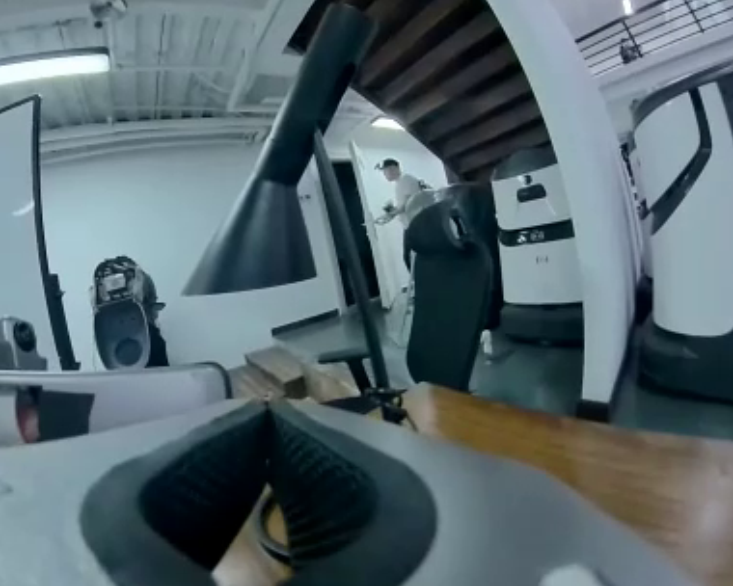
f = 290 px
Compute the depth of pixel (510,330) in camera coordinates. (in feet) -> 6.2 feet
does pixel (502,41) sit closer to the lens than pixel (523,116) does -> yes
From this vantage point, how far off is pixel (128,43) in feet? -> 3.8 feet
For this image, is the camera closer to pixel (342,170) or not, when compared with pixel (481,103)? -> no
Measure how far pixel (456,160) and pixel (510,330) are from each other. (in feet) -> 6.8 feet
Tell me how far into the scene pixel (456,160) sits, measured from the camera. (in feet) -> 10.3 feet
how far is it pixel (342,170) to pixel (128,43)
(in feet) -> 10.2 feet
Give an estimate of the distance between pixel (523,116) and pixel (481,103). (in feet) -> 1.3 feet
